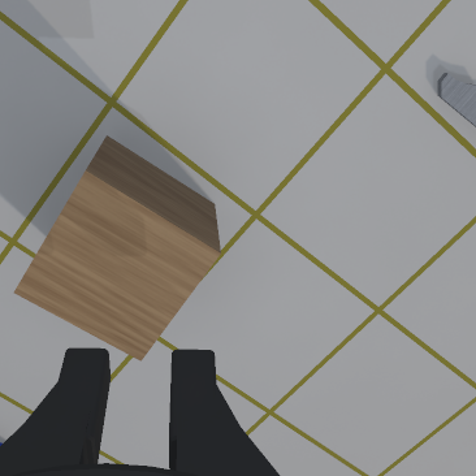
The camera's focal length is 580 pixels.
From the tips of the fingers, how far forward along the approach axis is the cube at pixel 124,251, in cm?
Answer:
3.0 centimeters more.
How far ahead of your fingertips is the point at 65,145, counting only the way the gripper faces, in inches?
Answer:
The point at 65,145 is 2.8 inches ahead.
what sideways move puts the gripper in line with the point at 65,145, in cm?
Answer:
Something like 2.6 centimeters to the left.
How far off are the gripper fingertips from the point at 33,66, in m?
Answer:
Looks like 0.094 meters.
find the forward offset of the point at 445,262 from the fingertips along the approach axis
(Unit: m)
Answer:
0.065 meters or so.
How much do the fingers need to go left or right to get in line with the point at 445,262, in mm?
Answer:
Close to 96 millimeters to the right.
